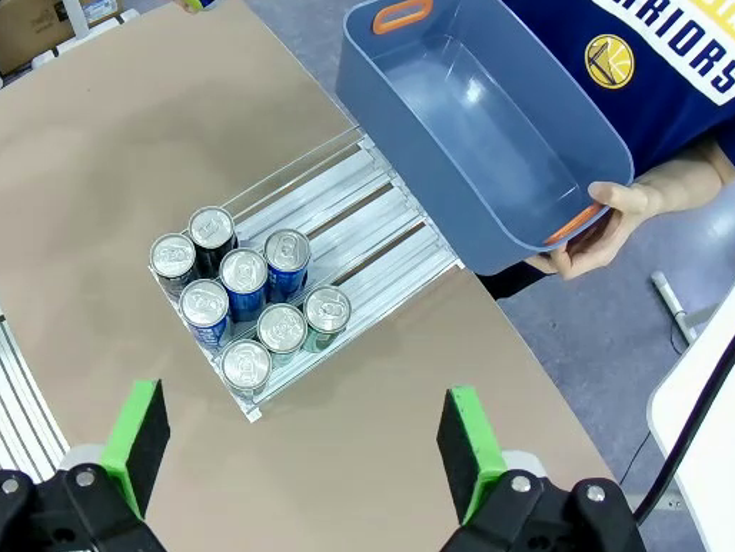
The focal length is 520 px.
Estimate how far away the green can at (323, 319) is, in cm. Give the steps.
True size ≈ 4.3 cm
Opposite edges: (306, 319), (348, 319)
Size in the image = 348 - 306 = 42 px
Depth = focal length * true size / size in the image = 520 * 4.3 / 42 = 53.2 cm
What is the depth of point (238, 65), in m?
0.810
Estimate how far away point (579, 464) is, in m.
0.625
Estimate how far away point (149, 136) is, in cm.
75.4
